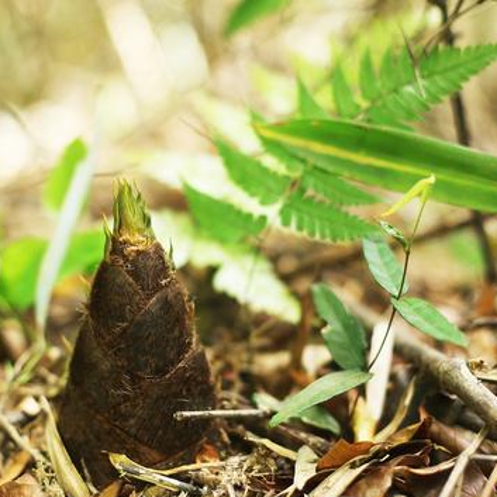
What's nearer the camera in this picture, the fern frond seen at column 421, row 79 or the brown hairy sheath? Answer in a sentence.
Between the brown hairy sheath and the fern frond seen at column 421, row 79, the nearer to the camera turns out to be the brown hairy sheath.
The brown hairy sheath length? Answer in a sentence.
Tip to tip, the brown hairy sheath measures about 13.3cm.
